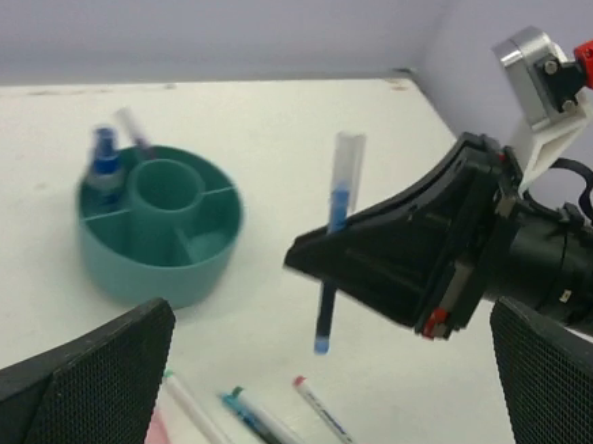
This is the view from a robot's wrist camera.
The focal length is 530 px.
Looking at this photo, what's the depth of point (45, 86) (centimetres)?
69.4
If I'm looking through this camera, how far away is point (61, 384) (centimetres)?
9.9
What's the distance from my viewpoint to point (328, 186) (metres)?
0.729
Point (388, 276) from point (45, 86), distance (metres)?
0.578
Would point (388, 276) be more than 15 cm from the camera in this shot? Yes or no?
Yes.
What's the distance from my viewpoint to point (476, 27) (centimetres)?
89.0
